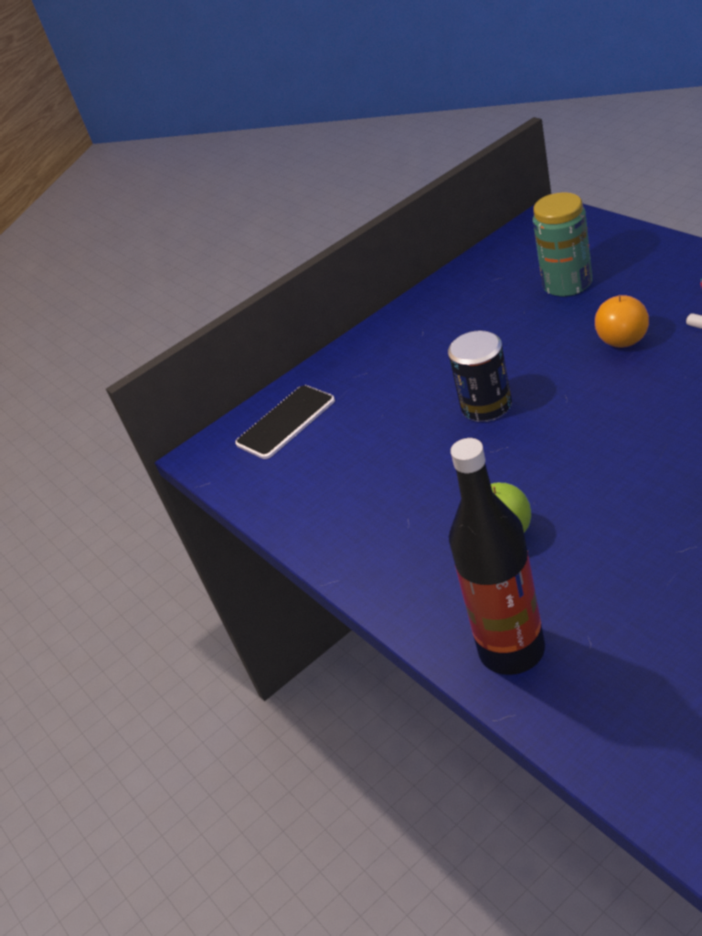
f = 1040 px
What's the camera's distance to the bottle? 103 cm.
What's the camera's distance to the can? 141 cm.
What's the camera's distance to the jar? 159 cm.
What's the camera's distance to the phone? 157 cm.
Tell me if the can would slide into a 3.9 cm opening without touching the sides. Nope.
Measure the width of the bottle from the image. 7 cm.
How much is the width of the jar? 8 cm.
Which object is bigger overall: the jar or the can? The jar.
